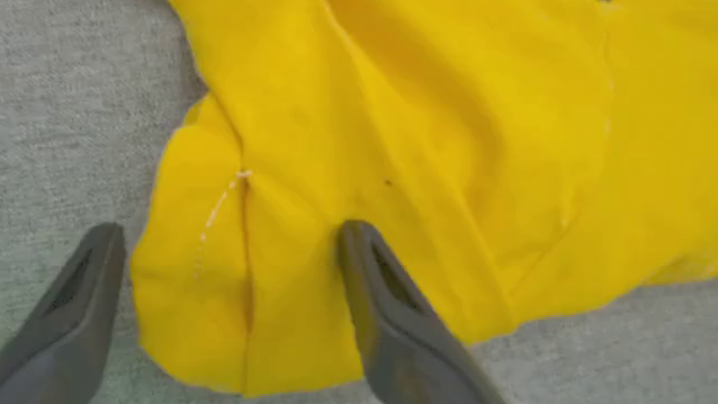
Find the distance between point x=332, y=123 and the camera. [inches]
Around 4.5 in

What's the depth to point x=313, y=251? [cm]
Around 10.7 cm

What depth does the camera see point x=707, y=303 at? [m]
Around 0.158 m

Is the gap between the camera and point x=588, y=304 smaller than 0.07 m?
No

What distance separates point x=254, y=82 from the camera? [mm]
Around 111 mm

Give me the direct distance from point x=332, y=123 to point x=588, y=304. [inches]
Around 2.9 in

